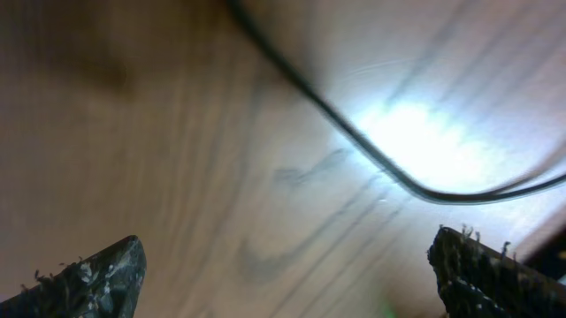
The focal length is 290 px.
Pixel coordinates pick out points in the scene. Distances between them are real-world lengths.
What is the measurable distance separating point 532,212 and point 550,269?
0.07 metres

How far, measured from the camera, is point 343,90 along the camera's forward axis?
0.459 ft

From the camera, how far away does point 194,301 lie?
0.691 ft

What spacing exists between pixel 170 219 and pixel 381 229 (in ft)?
0.44

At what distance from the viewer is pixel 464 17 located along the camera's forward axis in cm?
12.8

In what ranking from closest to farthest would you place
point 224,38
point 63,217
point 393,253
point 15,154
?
point 224,38 < point 15,154 < point 63,217 < point 393,253

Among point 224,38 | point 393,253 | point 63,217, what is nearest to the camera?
point 224,38

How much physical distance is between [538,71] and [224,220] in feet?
0.61

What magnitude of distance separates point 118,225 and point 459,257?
0.574ft

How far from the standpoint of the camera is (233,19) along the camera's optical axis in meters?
0.12

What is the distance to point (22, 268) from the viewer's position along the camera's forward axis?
183 mm

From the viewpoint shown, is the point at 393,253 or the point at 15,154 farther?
the point at 393,253

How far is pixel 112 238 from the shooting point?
0.579ft

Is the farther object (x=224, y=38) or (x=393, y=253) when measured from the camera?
(x=393, y=253)

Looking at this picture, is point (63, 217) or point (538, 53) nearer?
point (538, 53)

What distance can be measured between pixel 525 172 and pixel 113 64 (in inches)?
9.20

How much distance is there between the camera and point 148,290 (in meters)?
0.20

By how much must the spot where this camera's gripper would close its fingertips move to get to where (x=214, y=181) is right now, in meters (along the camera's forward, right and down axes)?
(0.066, -0.037, -0.022)

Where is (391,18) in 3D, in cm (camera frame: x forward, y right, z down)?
(12.6, 4.9, -6.2)

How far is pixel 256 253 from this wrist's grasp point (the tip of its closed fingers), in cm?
10.1

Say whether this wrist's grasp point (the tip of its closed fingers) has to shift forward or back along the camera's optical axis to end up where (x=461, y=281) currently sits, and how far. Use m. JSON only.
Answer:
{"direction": "back", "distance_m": 0.022}

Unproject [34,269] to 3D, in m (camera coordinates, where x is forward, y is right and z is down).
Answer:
(0.185, -0.160, 0.073)

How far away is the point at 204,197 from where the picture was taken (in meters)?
0.17

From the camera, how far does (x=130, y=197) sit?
163 mm

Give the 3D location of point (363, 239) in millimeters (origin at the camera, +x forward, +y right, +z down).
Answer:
(191, 55, 55)

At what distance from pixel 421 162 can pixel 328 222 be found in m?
0.07

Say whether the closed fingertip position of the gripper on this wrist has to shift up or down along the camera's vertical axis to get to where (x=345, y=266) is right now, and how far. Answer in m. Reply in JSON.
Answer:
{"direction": "down", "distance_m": 0.042}
